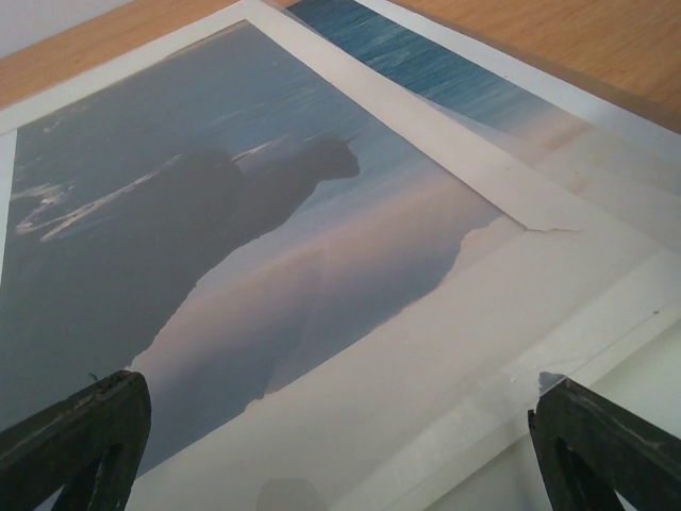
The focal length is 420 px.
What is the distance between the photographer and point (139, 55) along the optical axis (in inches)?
13.88

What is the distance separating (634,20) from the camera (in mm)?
223

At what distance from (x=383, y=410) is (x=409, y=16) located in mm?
265

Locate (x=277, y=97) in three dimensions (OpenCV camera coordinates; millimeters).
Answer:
(-36, -94, 252)

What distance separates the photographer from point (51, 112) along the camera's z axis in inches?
12.50

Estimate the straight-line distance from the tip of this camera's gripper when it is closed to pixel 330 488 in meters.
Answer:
0.036

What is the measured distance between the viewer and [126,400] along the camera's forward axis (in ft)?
0.280

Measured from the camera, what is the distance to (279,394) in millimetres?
134

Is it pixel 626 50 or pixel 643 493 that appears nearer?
pixel 643 493

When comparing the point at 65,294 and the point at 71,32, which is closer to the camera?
the point at 65,294

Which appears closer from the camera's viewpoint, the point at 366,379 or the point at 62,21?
the point at 366,379

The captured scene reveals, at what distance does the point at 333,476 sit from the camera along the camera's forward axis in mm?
115

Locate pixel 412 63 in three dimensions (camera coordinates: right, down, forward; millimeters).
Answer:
(44, -111, 243)

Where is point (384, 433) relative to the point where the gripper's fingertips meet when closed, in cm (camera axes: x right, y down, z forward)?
(1.3, 1.8, 2.4)

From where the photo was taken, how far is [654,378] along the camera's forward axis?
0.112 meters

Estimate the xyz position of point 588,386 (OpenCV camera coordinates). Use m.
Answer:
(0.070, 0.037, 0.115)

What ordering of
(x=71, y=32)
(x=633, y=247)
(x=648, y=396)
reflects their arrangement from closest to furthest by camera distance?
(x=648, y=396) < (x=633, y=247) < (x=71, y=32)

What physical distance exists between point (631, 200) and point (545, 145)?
0.139 feet

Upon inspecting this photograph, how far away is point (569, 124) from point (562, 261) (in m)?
0.077

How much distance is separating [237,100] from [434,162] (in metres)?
0.141

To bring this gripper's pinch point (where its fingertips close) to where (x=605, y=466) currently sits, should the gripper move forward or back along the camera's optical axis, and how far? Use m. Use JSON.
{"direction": "back", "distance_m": 0.027}

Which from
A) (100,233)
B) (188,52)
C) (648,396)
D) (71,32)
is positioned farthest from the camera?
(71,32)

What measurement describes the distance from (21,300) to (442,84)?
23.2 cm

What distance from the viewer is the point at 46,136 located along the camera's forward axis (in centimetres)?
29.2

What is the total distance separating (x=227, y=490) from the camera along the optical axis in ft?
0.390

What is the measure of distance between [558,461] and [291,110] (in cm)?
21.2

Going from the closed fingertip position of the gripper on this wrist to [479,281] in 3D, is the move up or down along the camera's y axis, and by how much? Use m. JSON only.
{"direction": "up", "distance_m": 0.024}
